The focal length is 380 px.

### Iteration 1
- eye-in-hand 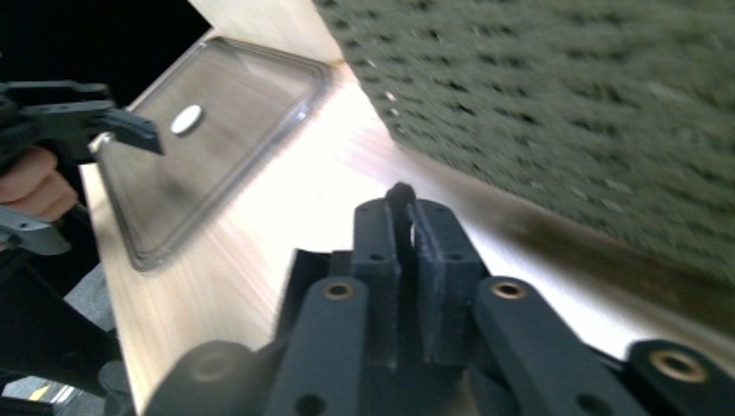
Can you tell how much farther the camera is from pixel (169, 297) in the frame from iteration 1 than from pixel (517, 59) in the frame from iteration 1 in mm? 133 millimeters.
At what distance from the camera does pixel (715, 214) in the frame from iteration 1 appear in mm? 96 millimeters.

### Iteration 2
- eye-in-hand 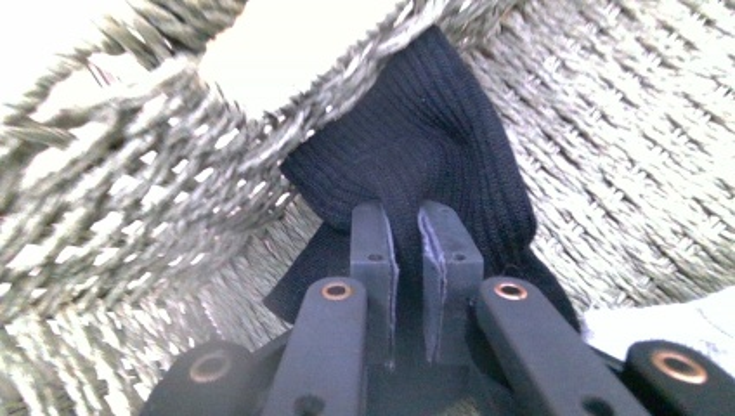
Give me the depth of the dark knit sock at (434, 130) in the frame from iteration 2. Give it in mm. 103 millimeters.

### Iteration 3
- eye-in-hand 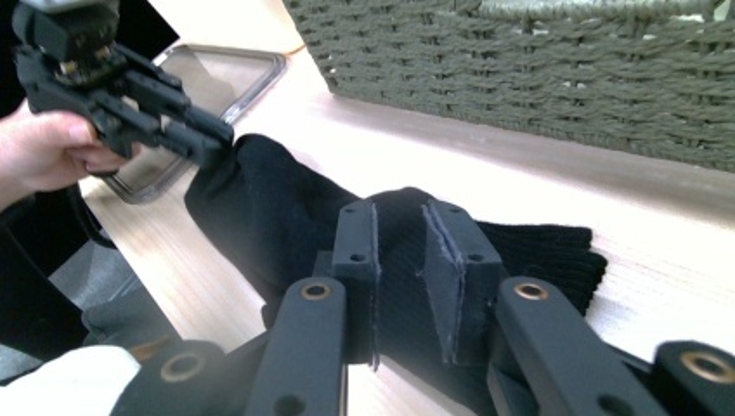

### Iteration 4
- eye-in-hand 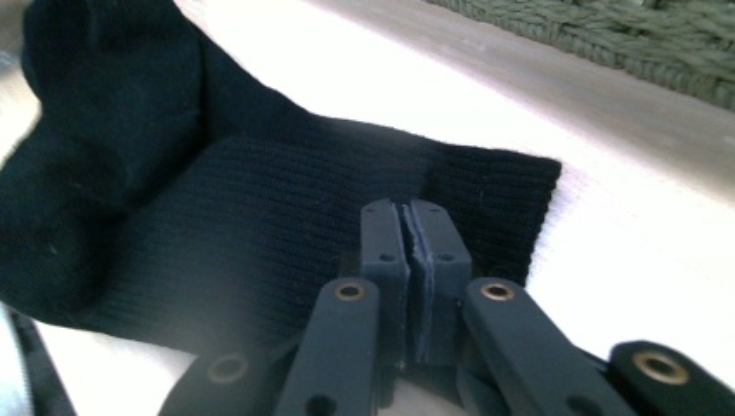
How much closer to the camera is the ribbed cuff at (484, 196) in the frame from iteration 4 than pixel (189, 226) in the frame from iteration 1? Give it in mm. 171 millimeters.
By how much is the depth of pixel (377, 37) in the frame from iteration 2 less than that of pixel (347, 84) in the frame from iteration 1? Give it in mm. 168 millimeters.

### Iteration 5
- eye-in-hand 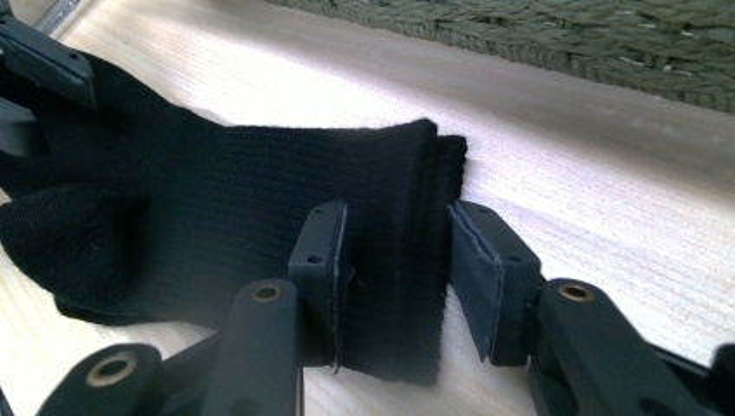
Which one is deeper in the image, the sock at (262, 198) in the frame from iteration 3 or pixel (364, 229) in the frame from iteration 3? The sock at (262, 198) in the frame from iteration 3.
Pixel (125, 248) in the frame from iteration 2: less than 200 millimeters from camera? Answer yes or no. Yes.
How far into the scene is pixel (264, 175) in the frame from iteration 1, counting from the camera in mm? 261 millimeters.
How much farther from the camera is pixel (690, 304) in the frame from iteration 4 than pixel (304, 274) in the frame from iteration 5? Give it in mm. 25 millimeters.
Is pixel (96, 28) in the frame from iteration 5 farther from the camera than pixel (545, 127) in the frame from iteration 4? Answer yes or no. Yes.
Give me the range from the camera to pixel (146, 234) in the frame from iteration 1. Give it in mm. 294 millimeters.
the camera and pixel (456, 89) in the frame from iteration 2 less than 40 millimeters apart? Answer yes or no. No.
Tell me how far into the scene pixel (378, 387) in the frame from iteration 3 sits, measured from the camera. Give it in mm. 159 millimeters.
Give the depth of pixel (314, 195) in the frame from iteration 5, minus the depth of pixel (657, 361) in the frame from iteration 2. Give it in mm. 58 millimeters.
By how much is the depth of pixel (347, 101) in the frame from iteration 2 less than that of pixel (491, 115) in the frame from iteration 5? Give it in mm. 22 millimeters.
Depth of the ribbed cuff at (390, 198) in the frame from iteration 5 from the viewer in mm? 97 millimeters.
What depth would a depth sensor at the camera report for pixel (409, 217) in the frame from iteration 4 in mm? 96 millimeters.
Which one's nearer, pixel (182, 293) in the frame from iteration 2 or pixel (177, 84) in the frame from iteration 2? Pixel (177, 84) in the frame from iteration 2.
